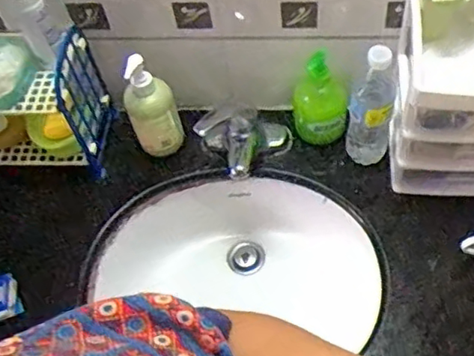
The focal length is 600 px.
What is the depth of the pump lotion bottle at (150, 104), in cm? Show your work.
Edge pixels: (131, 55), (170, 155)
True span ≈ 16.1 cm
Span in pixels = √((170 − 131)² + (155 − 55)²) = 107 px
Distance from the camera = focal length × true span ÷ span in pixels = 600 × 16.1 ÷ 107 = 90.3 cm
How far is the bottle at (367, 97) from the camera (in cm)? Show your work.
Edge pixels: (381, 44), (362, 165)
True span ≈ 17.9 cm
Span in pixels = √((381 − 362)² + (165 − 44)²) = 122 px
Distance from the camera = focal length × true span ÷ span in pixels = 600 × 17.9 ÷ 122 = 88.0 cm
